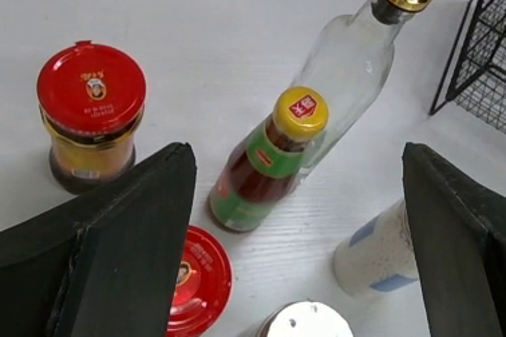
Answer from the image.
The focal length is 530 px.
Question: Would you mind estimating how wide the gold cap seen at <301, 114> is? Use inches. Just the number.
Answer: 1.3

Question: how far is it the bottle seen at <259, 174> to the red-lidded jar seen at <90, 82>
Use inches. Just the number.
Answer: 4.9

